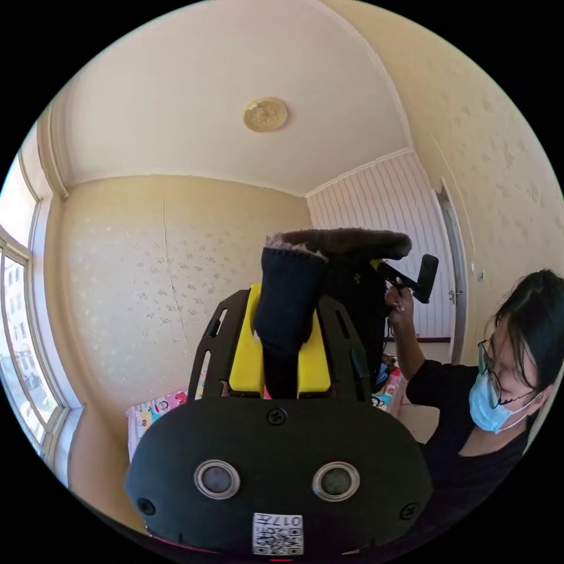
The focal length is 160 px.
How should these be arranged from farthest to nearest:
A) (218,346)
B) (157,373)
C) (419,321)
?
(419,321) > (157,373) > (218,346)

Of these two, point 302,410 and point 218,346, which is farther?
point 218,346

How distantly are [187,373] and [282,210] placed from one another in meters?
2.542

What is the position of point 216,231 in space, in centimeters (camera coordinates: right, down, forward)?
(-80.4, -65.6, 176.6)

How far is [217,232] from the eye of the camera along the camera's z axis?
5.822 ft

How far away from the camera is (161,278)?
4.592 ft

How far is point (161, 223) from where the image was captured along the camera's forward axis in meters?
1.362

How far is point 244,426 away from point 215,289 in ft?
6.236

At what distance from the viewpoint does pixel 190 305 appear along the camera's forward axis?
1.597 metres

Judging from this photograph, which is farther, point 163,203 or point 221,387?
point 163,203

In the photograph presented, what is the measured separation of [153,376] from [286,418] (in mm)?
2068

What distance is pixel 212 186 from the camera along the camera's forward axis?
1701 mm

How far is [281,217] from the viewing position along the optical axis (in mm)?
2370

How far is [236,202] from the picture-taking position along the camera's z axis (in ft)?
6.293

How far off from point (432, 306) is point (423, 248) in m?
0.768

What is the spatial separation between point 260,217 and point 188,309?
4.872ft

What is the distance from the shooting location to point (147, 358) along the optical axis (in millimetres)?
1258

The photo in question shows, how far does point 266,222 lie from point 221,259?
840 mm

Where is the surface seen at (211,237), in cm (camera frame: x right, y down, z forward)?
(-84.4, -57.7, 173.5)

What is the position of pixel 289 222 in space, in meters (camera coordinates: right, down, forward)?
(0.059, -1.002, 2.456)

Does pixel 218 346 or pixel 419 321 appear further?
pixel 419 321

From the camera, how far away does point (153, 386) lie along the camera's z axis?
1246 millimetres

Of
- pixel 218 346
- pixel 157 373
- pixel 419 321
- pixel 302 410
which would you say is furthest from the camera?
pixel 419 321
